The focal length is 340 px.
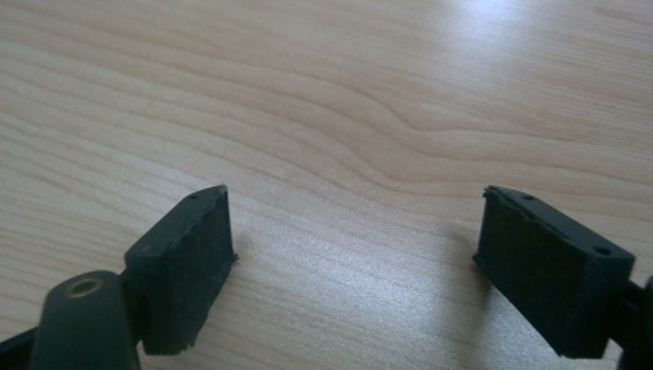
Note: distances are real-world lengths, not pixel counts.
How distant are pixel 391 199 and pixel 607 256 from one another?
6.3 centimetres

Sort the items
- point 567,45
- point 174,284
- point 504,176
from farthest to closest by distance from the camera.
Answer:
point 567,45 → point 504,176 → point 174,284

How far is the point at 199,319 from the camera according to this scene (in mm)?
70

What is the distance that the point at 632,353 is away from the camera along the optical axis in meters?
0.057

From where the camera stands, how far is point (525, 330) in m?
0.094

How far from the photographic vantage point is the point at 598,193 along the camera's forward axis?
0.116 metres

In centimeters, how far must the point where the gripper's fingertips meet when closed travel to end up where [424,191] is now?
2.5

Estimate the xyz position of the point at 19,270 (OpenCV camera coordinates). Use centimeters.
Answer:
(-9.2, 2.6, 9.9)

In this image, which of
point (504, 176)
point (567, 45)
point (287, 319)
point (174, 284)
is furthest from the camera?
point (567, 45)

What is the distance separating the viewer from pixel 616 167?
0.122 metres

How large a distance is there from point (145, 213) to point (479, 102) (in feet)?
0.433

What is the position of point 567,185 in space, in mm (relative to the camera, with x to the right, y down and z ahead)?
(85, 0, 117)

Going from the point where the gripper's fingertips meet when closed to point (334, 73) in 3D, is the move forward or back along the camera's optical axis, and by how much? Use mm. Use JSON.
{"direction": "forward", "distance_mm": 30}

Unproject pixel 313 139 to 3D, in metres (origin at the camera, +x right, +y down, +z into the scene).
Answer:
(-0.005, -0.017, 0.125)

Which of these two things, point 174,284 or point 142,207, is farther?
point 142,207

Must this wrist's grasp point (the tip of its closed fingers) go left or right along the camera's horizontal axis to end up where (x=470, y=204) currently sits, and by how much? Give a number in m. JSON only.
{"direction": "right", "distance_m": 0.040}

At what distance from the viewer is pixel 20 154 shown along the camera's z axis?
0.120 m

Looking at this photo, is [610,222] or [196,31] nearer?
[610,222]

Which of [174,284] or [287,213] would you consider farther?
[287,213]

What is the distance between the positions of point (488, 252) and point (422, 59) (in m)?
0.095

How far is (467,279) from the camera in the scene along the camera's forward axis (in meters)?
0.100

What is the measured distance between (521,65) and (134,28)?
0.178m

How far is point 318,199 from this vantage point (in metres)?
0.113

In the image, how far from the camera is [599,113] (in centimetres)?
13.5

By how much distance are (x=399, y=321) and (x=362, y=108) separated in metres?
0.079

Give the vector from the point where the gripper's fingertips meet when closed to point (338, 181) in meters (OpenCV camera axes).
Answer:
(-0.005, -0.008, 0.004)

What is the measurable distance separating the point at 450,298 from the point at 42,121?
159 millimetres
